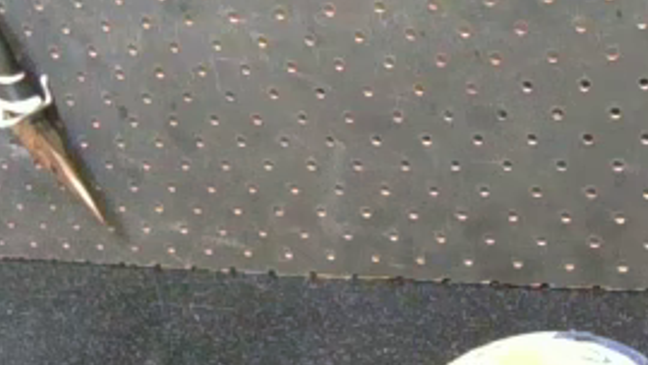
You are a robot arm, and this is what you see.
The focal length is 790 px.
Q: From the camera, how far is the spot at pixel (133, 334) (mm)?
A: 416 mm.
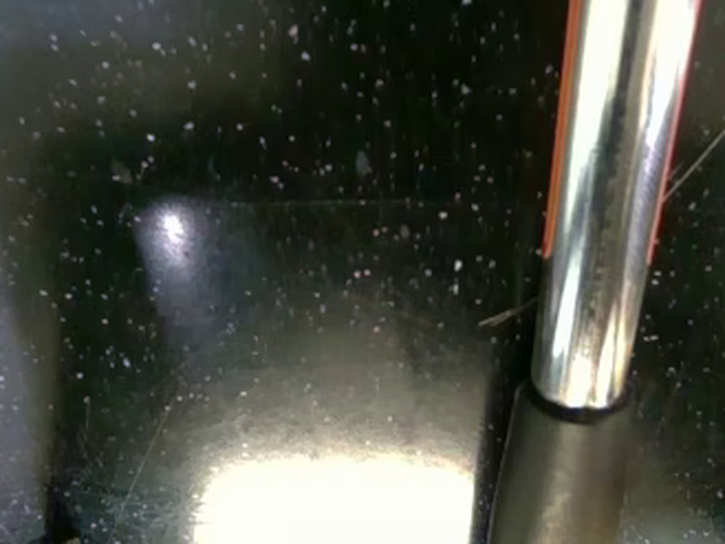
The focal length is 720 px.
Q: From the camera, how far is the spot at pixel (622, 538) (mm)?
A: 92 mm.
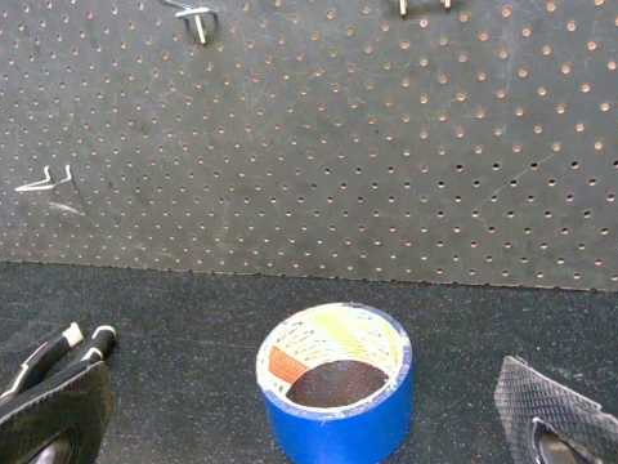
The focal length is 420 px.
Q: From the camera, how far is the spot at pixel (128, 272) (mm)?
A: 430 mm.
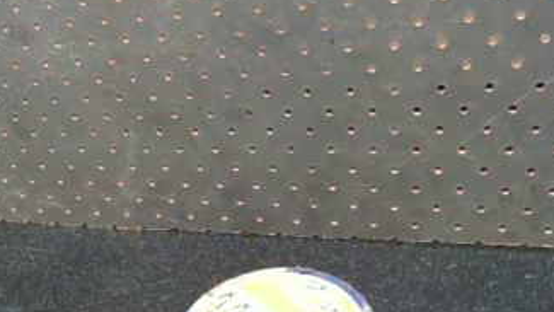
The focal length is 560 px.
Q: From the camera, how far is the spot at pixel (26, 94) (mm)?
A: 406 mm.
